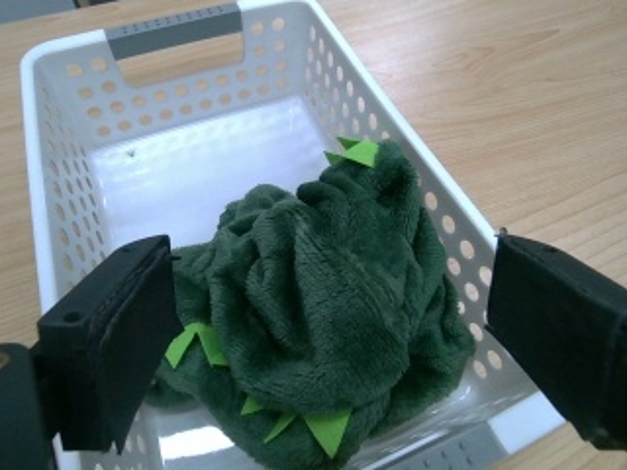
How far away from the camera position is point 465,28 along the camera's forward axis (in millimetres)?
380

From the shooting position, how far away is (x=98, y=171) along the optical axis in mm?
271

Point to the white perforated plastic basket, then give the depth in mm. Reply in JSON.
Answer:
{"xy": [69, 145], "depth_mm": 238}

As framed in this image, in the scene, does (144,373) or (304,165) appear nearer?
(144,373)

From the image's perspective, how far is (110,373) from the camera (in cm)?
6.6

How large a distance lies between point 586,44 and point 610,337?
0.40 meters

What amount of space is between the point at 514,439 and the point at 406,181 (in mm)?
110

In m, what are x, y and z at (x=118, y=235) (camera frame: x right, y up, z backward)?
(-0.117, -0.001, -0.248)

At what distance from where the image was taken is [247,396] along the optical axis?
0.16 meters

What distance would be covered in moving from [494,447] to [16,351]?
13.4 cm

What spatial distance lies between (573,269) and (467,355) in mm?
126

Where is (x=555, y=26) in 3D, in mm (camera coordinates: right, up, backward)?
(214, 185, -388)

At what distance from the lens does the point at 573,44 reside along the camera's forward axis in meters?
0.38

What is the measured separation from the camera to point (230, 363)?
15.7 cm

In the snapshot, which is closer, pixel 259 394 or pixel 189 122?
pixel 259 394

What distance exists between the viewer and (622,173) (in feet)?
0.99

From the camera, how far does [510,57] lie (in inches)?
14.24
